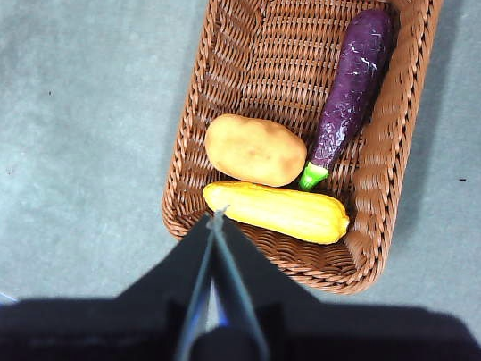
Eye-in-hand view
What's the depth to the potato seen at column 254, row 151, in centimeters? 33.8 centimeters
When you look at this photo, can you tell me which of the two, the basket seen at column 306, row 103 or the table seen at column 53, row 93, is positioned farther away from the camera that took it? the table
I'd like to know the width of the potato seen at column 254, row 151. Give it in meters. 0.055 meters
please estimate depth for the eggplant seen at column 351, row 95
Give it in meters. 0.340 meters
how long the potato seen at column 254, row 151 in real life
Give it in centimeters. 9.0 centimeters
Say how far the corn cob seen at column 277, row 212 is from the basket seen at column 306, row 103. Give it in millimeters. 112 millimeters
